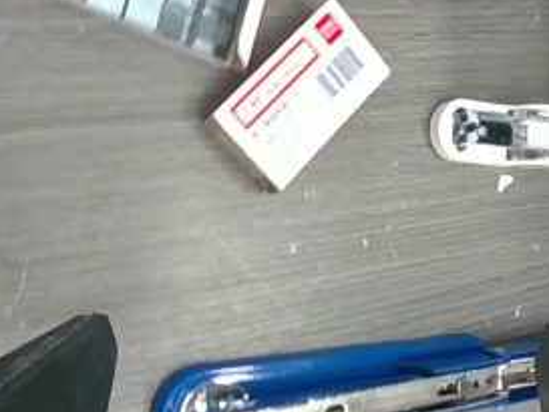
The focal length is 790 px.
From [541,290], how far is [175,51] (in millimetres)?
210

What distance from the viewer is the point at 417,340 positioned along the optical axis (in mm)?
337

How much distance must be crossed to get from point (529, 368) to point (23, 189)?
0.224 m

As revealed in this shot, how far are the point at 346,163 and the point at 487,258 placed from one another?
8.8 cm

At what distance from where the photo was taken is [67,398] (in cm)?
12.0

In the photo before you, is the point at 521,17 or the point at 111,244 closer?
the point at 111,244

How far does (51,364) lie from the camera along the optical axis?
0.384 feet

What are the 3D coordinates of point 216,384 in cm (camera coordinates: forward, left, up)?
(28.8, 2.1, -6.5)

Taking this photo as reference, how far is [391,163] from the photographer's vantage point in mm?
333

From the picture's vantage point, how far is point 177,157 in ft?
0.949

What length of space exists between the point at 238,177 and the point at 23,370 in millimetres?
191

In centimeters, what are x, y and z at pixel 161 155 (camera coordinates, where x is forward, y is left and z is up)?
(28.7, 4.0, 1.8)

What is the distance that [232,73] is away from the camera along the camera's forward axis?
11.78 inches

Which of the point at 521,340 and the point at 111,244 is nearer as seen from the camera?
the point at 111,244

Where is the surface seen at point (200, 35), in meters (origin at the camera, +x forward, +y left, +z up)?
(0.289, 0.026, 0.061)

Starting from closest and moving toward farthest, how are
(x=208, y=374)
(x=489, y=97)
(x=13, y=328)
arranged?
(x=13, y=328) < (x=208, y=374) < (x=489, y=97)

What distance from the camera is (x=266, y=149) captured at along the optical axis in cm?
28.7

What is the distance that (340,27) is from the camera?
301 millimetres

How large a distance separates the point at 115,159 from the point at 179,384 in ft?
0.271

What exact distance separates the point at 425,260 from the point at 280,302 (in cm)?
7.3

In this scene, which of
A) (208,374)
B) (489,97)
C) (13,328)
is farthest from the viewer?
(489,97)

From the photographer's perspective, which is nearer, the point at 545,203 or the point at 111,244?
the point at 111,244

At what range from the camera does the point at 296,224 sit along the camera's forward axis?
0.312 metres
